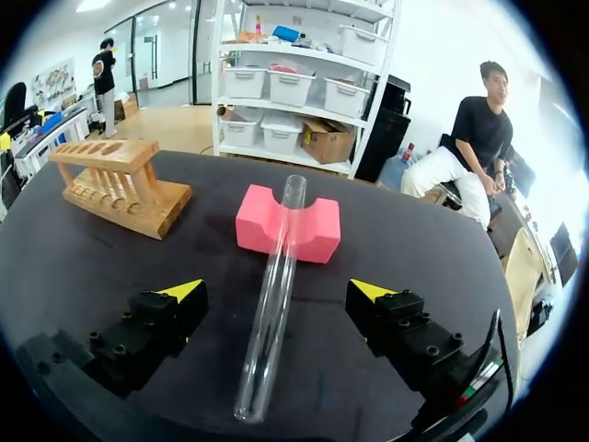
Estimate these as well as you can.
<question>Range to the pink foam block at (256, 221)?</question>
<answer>approx. 0.144 meters</answer>
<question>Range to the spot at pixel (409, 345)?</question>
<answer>approx. 0.043 meters</answer>
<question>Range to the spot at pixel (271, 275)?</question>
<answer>approx. 0.124 meters</answer>
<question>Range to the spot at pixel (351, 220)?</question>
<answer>approx. 0.212 meters</answer>
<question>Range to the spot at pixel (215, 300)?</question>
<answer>approx. 0.131 meters</answer>
